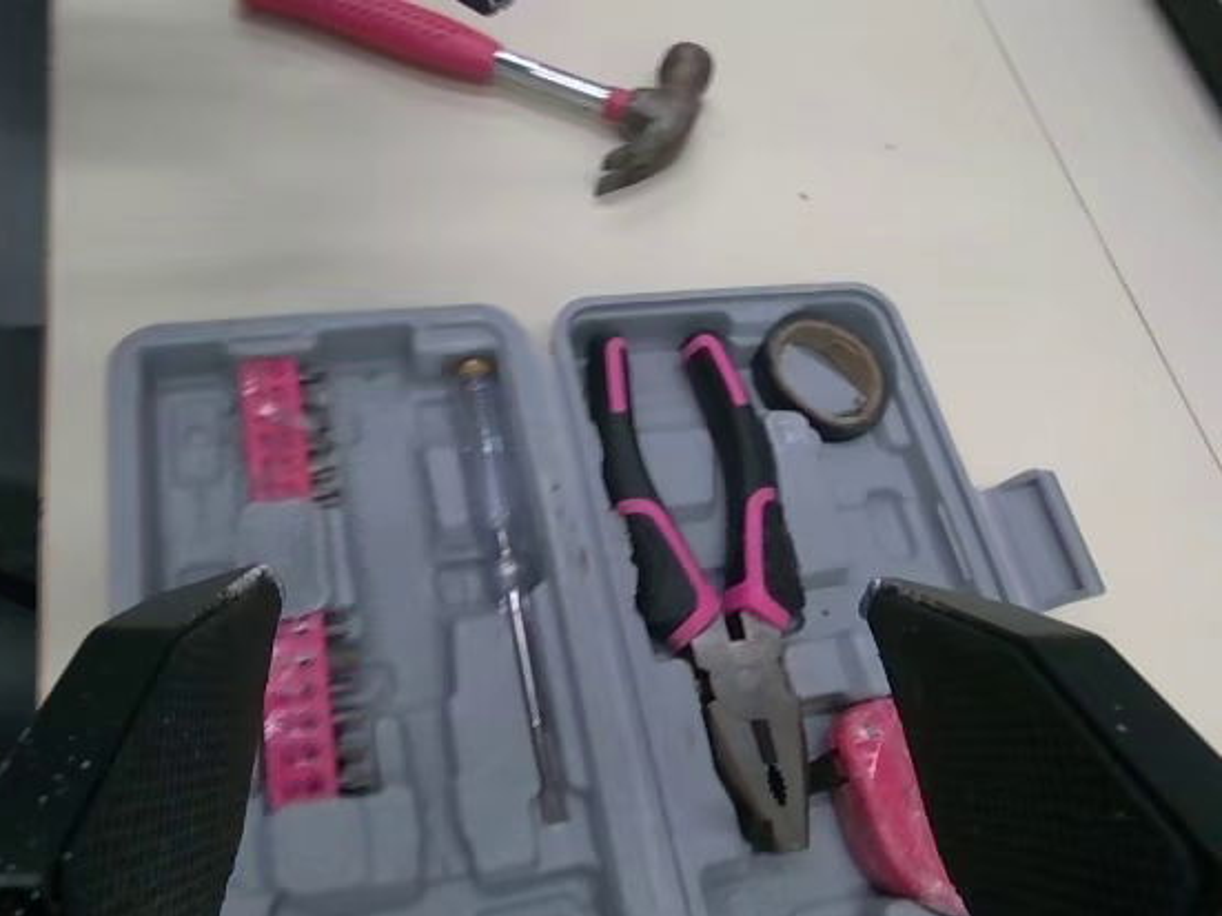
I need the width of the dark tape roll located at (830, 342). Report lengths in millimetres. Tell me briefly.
Around 44 mm across.

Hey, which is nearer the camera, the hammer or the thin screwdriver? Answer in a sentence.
The thin screwdriver is in front.

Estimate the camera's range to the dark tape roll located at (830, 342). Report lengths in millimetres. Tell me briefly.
About 287 mm.

